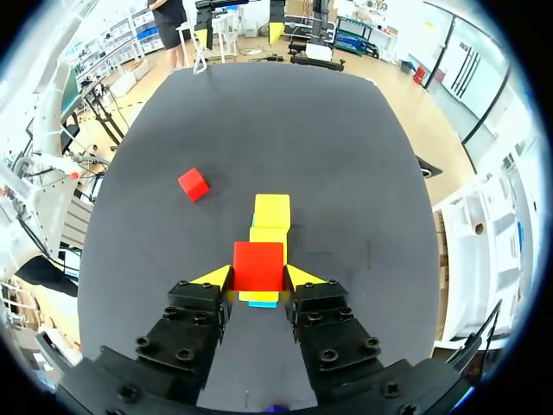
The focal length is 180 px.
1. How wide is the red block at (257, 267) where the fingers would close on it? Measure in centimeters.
~3.0 centimeters
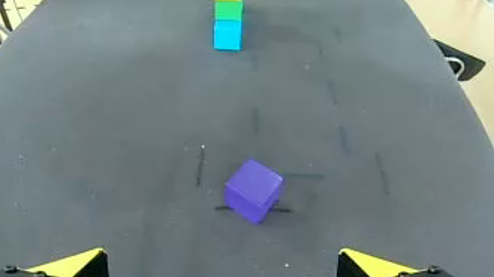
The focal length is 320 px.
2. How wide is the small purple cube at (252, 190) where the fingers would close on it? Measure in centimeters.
~3.4 centimeters
